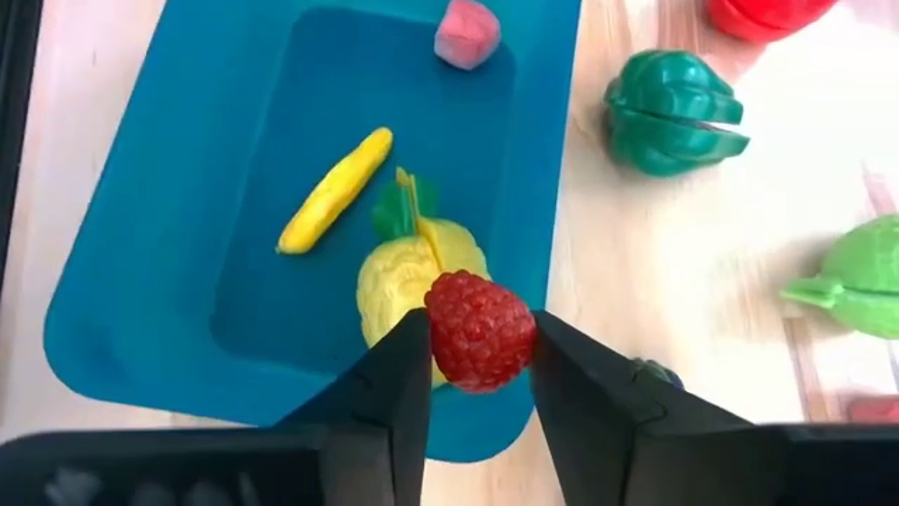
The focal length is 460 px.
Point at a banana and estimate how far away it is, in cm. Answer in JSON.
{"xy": [335, 190], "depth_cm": 18.0}
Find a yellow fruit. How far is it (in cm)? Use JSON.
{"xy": [409, 286], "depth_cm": 14.6}
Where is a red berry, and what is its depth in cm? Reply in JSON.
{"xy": [478, 331], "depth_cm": 9.6}
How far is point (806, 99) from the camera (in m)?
0.218
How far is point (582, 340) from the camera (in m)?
0.087
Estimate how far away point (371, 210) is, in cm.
19.2
